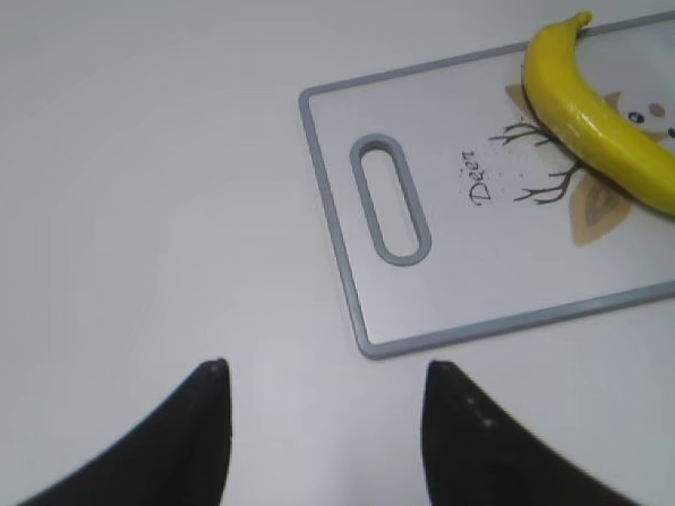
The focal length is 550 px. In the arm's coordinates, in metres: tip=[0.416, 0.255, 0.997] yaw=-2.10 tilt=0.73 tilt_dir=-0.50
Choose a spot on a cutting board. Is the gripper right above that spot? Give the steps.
Cutting board: at (514, 238)
Spot straight below the gripper: (327, 448)
Gap right in the image ≈ 0.125 m
Gap up in the image ≈ 0.135 m
Image right, in the arm's axes = (cos(yaw), sin(yaw)) = (cos(-2.10), sin(-2.10)) = (-0.505, -0.863)
Image up, in the arm's axes = (-sin(yaw), cos(yaw)) = (0.863, -0.505)
Move = gap right × image right + gap up × image up = 0.125 × (-0.505, -0.863) + 0.135 × (0.863, -0.505) = (0.053, -0.176) m
Goal = tip + move = (0.416, 0.255) + (0.053, -0.176) = (0.469, 0.079) m
Length of the move = √(0.053² + (-0.176)²) = 0.184 m
Lined up (within 0.02 m)? 0.184 ≥ 0.02, so no
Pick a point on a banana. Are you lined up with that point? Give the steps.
Banana: at (563, 99)
Spot straight below the gripper: (327, 448)
Gap right in the image ≈ 0.157 m
Gap up in the image ≈ 0.224 m
Image right, in the arm's axes = (cos(yaw), sin(yaw)) = (cos(-2.10), sin(-2.10)) = (-0.505, -0.863)
Image up, in the arm's axes = (-sin(yaw), cos(yaw)) = (0.863, -0.505)
Move = gap right × image right + gap up × image up = 0.157 × (-0.505, -0.863) + 0.224 × (0.863, -0.505) = (0.114, -0.249) m
Goal = tip + move = (0.416, 0.255) + (0.114, -0.249) = (0.530, 0.006) m
Length of the move = √(0.114² + (-0.249)²) = 0.274 m
Lined up (within 0.02 m)? 0.274 ≥ 0.02, so no
